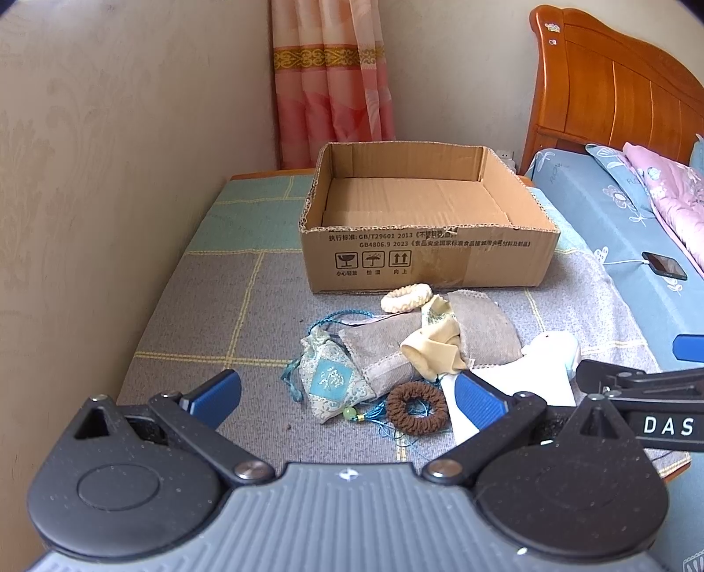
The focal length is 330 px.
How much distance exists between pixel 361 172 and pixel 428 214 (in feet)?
0.475

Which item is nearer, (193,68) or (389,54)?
(193,68)

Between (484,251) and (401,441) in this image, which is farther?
(484,251)

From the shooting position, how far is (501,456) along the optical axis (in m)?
0.060

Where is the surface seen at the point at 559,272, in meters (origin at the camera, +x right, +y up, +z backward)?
(0.254, 0.028, -0.337)

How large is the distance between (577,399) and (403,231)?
217mm

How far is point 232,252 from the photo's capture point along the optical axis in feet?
1.262

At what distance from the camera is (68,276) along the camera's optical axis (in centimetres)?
20.6

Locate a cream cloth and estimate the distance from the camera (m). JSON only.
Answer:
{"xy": [433, 347], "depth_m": 0.226}

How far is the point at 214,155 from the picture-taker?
0.486 metres

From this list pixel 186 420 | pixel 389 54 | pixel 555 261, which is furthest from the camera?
pixel 389 54

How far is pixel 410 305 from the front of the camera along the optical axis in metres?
0.283

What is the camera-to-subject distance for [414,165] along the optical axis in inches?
18.47

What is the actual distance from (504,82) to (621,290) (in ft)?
3.067

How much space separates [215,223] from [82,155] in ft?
0.777

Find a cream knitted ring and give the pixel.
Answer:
[406, 297]

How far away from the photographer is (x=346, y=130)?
2.741ft

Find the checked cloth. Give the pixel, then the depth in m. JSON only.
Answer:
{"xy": [211, 308], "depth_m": 0.321}

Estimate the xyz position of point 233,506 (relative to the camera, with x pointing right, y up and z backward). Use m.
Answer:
(-0.020, -0.038, -0.047)

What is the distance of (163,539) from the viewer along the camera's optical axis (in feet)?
0.117
